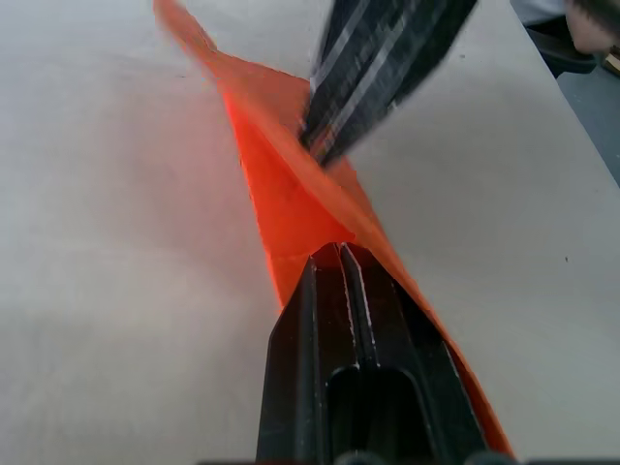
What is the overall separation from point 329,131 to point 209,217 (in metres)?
0.044

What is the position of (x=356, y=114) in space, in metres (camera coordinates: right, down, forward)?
(0.010, -0.026, 0.086)

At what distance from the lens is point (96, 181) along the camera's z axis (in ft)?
0.363

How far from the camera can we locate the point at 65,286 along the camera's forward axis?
0.302 feet

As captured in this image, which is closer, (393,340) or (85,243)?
(393,340)

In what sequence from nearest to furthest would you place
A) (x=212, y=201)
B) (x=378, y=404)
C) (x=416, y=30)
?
(x=378, y=404) < (x=416, y=30) < (x=212, y=201)

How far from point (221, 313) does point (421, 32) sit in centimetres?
8.0

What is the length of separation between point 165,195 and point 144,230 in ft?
0.042

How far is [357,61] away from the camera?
86mm

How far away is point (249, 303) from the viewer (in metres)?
0.098

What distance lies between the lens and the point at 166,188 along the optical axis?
11.3 centimetres

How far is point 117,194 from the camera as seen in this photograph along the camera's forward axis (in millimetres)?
110

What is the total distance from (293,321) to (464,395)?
1.13 inches

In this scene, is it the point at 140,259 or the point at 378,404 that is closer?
the point at 378,404

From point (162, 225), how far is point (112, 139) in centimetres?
3.8

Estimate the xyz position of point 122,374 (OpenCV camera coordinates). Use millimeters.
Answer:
(-42, 32, 84)

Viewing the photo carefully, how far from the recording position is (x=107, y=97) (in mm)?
130

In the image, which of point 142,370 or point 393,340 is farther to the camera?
point 142,370

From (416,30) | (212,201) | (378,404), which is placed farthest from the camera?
(212,201)

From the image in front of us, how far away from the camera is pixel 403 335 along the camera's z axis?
6.1 cm

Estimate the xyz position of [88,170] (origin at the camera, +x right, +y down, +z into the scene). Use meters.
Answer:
(-0.066, -0.018, 0.112)

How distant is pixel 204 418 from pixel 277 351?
0.035 m

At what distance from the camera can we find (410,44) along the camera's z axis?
0.083 meters
